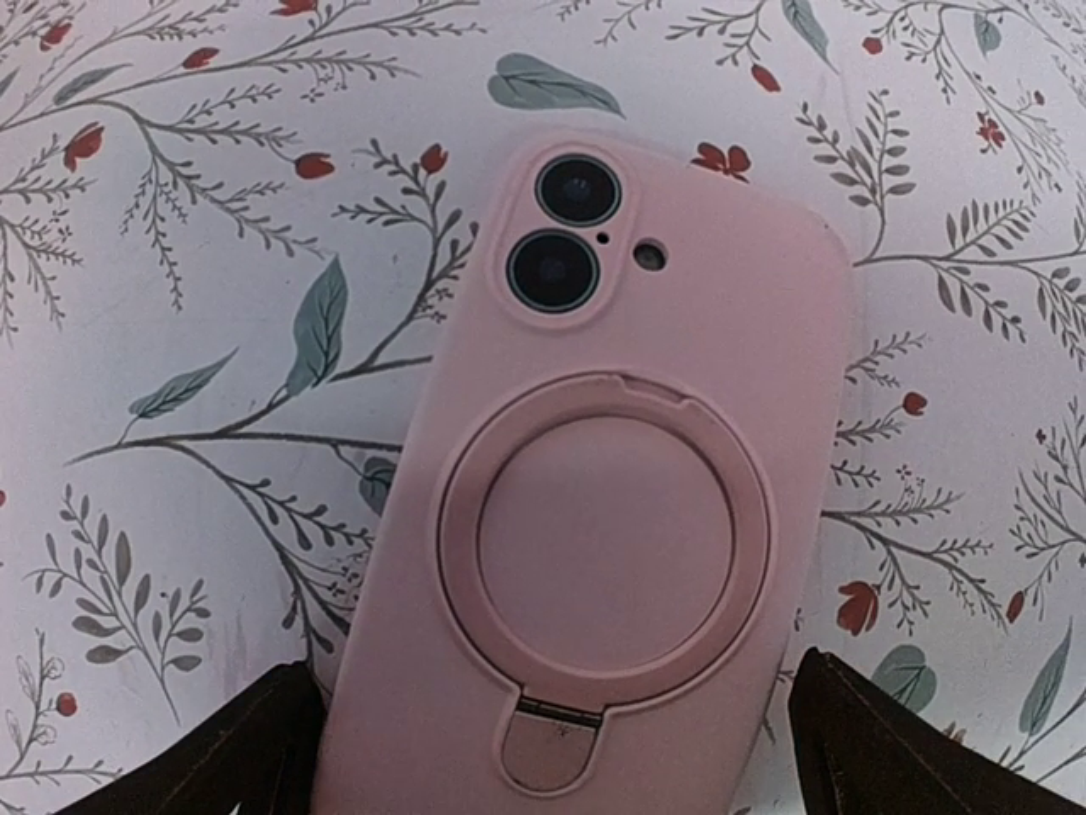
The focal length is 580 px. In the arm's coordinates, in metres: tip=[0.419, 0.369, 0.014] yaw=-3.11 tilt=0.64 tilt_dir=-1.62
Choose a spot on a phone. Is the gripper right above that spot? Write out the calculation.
Phone: pixel (579, 601)
Where the gripper would land: (553, 700)
Gap right in the picture ≈ 0.005 m
Gap up in the picture ≈ 0.019 m
Picture right, in the arm's axes = (cos(yaw), sin(yaw)) = (cos(-3.11), sin(-3.11)) = (-1.000, -0.032)
Picture up, in the arm's axes = (-sin(yaw), cos(yaw)) = (0.032, -1.000)
Move = gap right × picture right + gap up × picture up = 0.005 × (-1.000, -0.032) + 0.019 × (0.032, -1.000) = (-0.004, -0.019) m
Target = tip + move = (0.419, 0.369) + (-0.004, -0.019) = (0.415, 0.350) m
Distance to move = √((-0.004)² + (-0.019)²) = 0.019 m
Lined up (within 0.02 m)? 0.019 < 0.02, so yes
